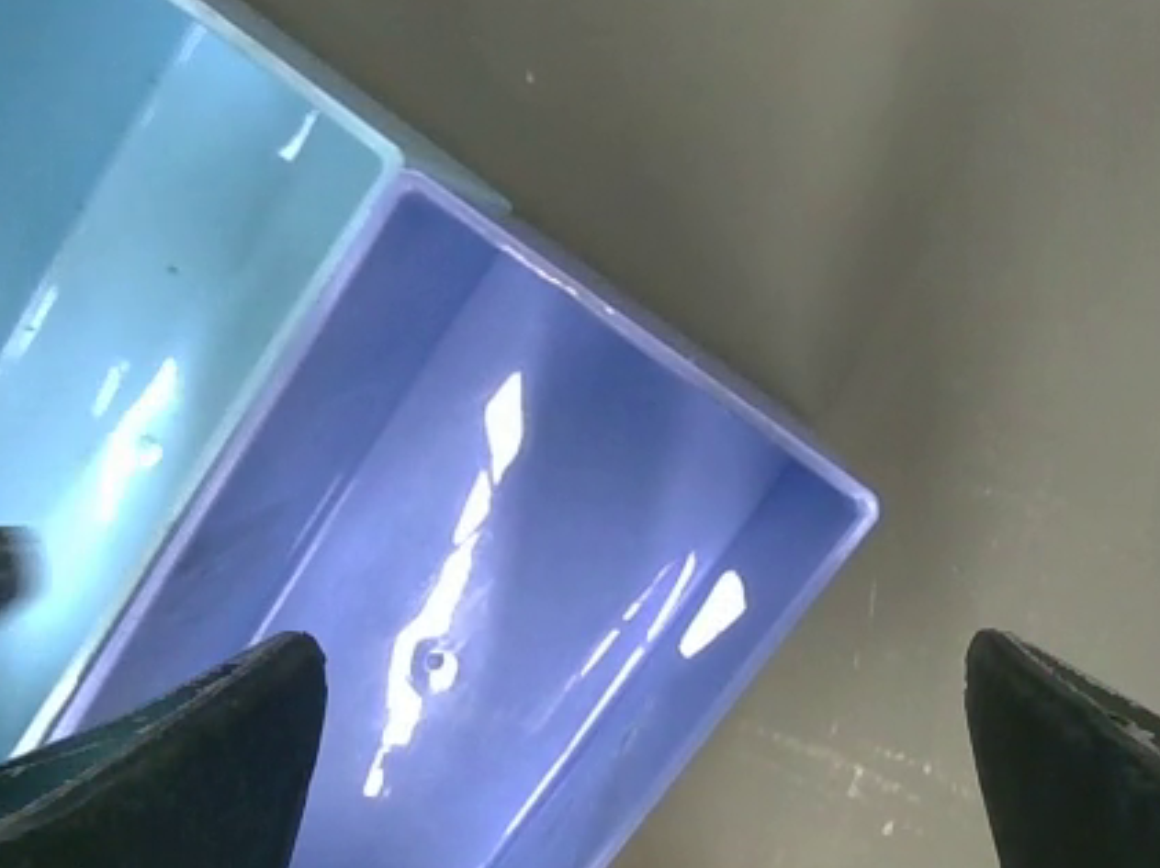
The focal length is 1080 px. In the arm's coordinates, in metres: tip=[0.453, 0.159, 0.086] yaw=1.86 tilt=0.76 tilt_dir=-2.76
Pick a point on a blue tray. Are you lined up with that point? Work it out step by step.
Blue tray: pixel (544, 541)
Where the gripper would land if lowered vertically: (675, 574)
Offset right in the image ≈ -0.026 m
Offset up in the image ≈ 0.007 m
Image right, in the arm's axes = (cos(yaw), sin(yaw)) = (cos(1.86), sin(1.86)) = (-0.285, 0.958)
Image up, in the arm's axes = (-sin(yaw), cos(yaw)) = (-0.958, -0.285)
Move = offset right · image right + offset up · image up = -0.026 · (-0.285, 0.958) + 0.007 · (-0.958, -0.285) = (0.001, -0.027) m
Goal = tip + move = (0.453, 0.159) + (0.001, -0.027) = (0.454, 0.132) m
Distance to move = √(0.001² + (-0.027)²) = 0.027 m
Lined up (within 0.02 m)? 0.027 ≥ 0.02, so no
